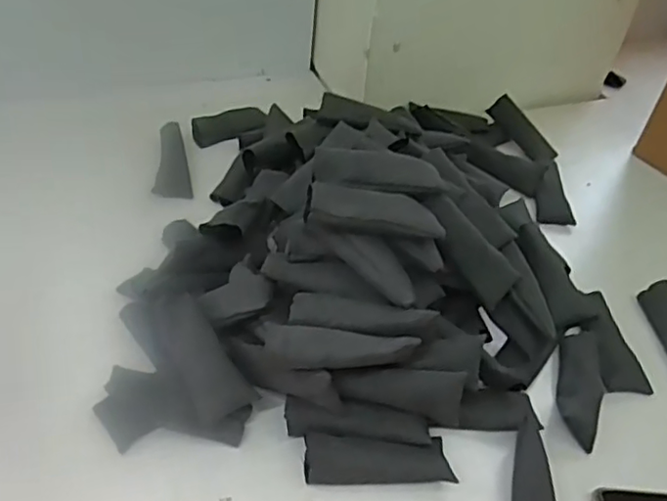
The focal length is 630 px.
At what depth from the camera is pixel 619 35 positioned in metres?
0.911

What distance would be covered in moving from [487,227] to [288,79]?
468 millimetres

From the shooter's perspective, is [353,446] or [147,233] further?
[147,233]

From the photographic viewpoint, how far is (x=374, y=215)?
457 mm

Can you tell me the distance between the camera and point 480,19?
2.838 ft

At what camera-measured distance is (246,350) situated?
1.574 feet

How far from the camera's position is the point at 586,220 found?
2.352 ft

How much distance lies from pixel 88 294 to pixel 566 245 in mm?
500

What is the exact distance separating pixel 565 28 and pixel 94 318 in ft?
2.426

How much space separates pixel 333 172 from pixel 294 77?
18.49 inches

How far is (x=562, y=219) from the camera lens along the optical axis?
0.710 metres

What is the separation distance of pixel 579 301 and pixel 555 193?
0.624ft

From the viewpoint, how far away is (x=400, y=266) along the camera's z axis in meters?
0.458

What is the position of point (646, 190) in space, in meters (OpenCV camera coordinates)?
(0.395, -0.076, 0.787)

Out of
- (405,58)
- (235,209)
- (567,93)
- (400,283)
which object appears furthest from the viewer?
(567,93)

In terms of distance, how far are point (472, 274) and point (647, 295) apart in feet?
0.715

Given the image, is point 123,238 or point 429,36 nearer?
point 123,238

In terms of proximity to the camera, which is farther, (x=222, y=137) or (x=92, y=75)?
(x=92, y=75)

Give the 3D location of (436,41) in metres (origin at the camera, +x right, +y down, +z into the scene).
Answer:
(0.143, -0.289, 0.864)

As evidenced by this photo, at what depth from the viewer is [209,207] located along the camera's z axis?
2.153 feet

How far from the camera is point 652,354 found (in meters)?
0.572

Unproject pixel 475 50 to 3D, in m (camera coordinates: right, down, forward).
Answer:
(0.202, -0.284, 0.886)

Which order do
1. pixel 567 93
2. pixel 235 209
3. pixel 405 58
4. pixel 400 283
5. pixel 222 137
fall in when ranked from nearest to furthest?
1. pixel 400 283
2. pixel 235 209
3. pixel 222 137
4. pixel 405 58
5. pixel 567 93
